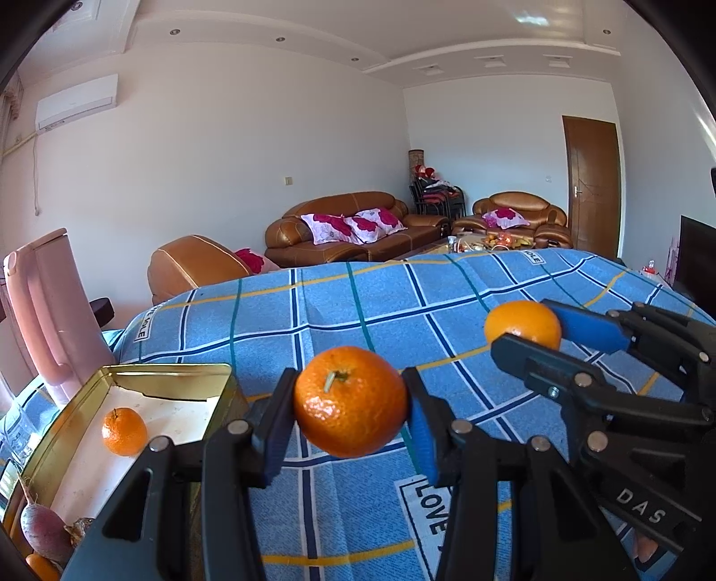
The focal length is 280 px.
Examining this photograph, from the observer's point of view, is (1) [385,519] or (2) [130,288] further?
(2) [130,288]

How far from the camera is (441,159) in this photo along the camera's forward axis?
3752 millimetres

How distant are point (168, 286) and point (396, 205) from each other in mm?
2991

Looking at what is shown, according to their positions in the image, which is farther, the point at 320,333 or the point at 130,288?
the point at 130,288

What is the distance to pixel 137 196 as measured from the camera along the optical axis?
1.60m

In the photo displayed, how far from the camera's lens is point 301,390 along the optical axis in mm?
95

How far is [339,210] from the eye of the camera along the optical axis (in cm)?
283.3

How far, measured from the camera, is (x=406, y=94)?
3599mm

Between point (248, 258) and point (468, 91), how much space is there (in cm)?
407.1

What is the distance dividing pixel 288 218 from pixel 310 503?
266.2 cm

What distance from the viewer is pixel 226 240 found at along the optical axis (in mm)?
2331

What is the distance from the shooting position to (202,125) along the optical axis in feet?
5.94

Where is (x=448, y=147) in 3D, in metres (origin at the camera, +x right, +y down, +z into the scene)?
(1.551, -2.503, 3.598)

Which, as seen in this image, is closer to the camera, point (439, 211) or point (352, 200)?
point (352, 200)

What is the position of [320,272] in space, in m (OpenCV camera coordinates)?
(-0.040, -0.045, 0.369)

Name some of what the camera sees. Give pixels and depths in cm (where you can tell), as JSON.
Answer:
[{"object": "gold tin", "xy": [67, 429]}, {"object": "blue checked cloth", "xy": [358, 313], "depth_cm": 32.2}, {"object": "reddish root vegetable", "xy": [43, 528]}, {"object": "pink jug", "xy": [49, 309]}, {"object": "stemmed tangerine", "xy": [351, 401], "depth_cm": 8.8}]

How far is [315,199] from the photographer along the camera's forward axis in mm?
2945

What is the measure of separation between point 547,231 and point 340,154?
270.5 cm
